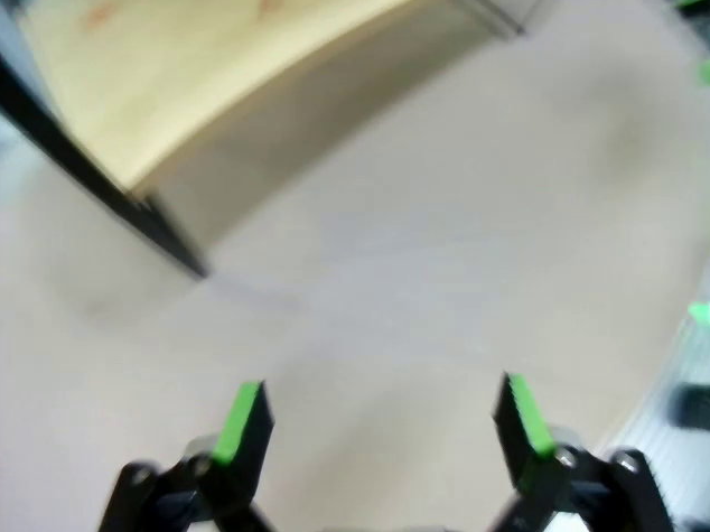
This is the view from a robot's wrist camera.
the spot at (x=113, y=423) ↔ the shelf seen at (x=198, y=82) distance (centimetres) ... 27.3
straight-line distance the spot at (x=383, y=215) to the spot at (x=393, y=132) (centimetres) ... 8.7
viewer distance to the spot at (x=113, y=423) (centimetres) ... 27.6
depth reading for the shelf seen at (x=198, y=82) (centimetres) ... 16.4
lens-to-spot at (x=393, y=132) distance (centimetres) ... 37.2
